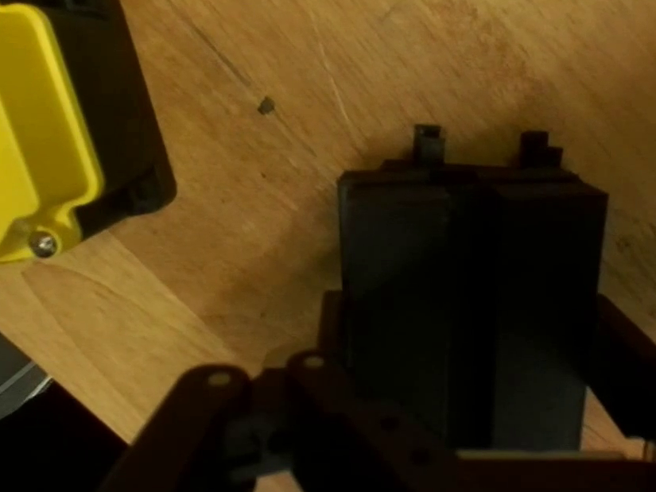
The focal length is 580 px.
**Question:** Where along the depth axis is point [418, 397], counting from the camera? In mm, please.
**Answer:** 164mm, roughly.

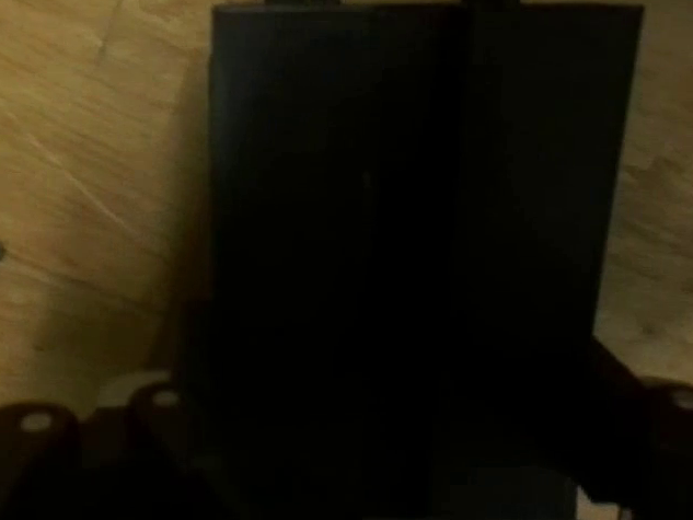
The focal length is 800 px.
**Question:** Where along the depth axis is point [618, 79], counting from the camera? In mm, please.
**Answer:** 130mm, roughly.

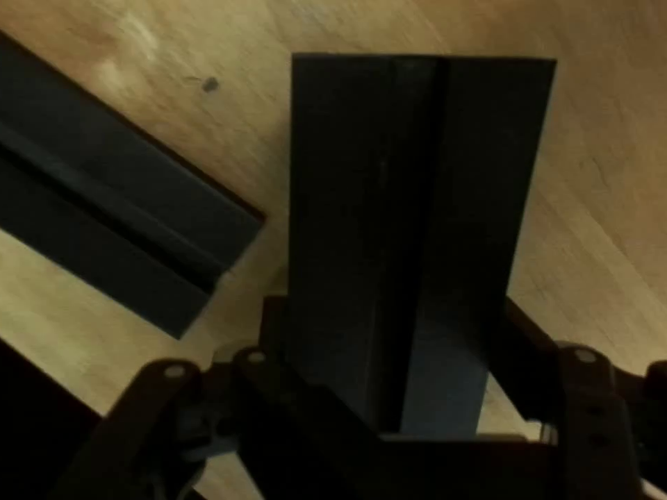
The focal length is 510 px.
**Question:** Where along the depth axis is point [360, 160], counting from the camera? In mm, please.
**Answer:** 132mm, roughly.

